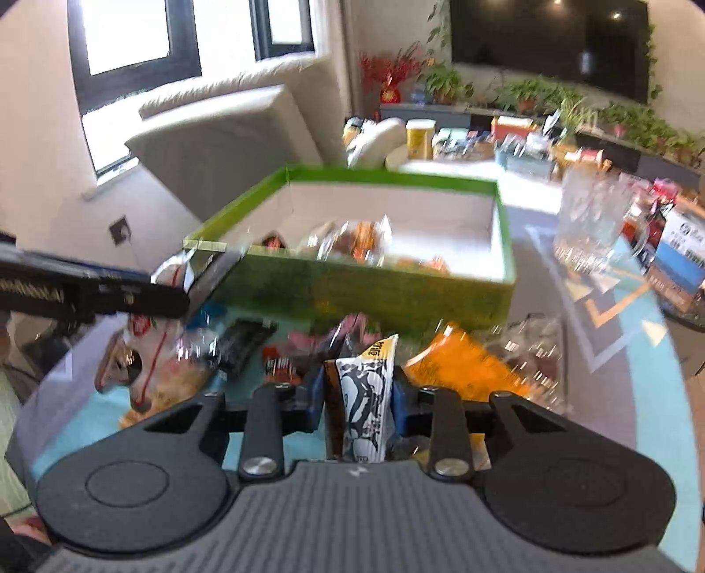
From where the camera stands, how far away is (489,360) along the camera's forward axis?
0.168 m

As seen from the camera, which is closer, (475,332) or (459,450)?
(459,450)

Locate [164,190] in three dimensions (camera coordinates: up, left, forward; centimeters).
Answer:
(42.6, 78.8, 113.2)

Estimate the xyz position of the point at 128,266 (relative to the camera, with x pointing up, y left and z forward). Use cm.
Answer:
(10.6, 87.6, 103.6)

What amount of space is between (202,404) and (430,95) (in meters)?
2.453

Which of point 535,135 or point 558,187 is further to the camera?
point 535,135

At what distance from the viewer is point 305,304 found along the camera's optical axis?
0.250 metres

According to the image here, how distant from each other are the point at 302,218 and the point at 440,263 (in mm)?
209

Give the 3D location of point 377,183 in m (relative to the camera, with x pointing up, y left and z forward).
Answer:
(0.131, -0.025, 0.375)

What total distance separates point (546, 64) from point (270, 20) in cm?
181.0

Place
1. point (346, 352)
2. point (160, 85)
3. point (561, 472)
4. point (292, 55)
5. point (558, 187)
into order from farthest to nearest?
point (292, 55) > point (160, 85) > point (558, 187) > point (346, 352) > point (561, 472)

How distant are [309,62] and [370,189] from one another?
1.296 feet

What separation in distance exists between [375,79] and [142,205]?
186.1 cm

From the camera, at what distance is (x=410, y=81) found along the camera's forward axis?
6.552 feet

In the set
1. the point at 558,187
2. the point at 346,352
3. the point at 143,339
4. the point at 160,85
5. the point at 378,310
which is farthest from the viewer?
the point at 160,85

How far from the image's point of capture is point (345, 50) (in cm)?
186.2

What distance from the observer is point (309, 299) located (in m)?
0.245

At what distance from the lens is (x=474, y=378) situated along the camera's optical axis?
0.536ft

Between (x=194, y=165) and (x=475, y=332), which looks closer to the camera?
(x=475, y=332)

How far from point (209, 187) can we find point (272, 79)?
35.6 cm

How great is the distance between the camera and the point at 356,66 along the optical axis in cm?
197.4

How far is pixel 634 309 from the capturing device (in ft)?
0.782

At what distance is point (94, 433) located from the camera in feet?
0.582
